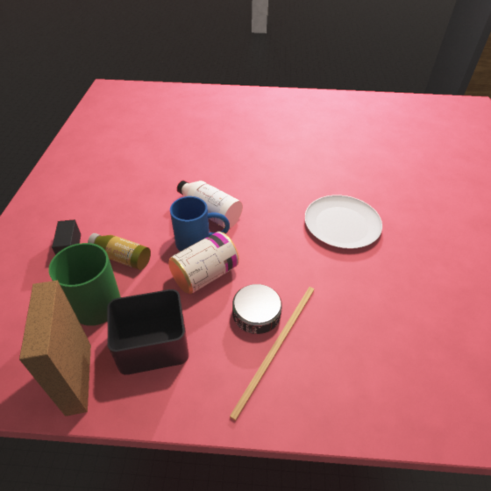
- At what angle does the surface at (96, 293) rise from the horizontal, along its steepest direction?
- 89°
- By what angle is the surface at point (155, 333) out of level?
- 0°
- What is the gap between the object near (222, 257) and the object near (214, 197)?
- 0.048 m
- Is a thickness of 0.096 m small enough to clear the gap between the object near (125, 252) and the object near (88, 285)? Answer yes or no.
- No
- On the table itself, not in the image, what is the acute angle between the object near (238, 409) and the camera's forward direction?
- 30°
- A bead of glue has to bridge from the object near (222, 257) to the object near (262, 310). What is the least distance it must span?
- 0.048 m
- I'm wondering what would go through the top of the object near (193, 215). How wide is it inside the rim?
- 0.063 m
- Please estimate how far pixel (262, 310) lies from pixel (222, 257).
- 0.120 m
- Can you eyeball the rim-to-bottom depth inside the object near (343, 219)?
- 0.013 m
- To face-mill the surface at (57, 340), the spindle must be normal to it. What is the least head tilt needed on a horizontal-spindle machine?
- 0°
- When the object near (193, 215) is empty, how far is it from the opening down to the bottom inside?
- 0.088 m
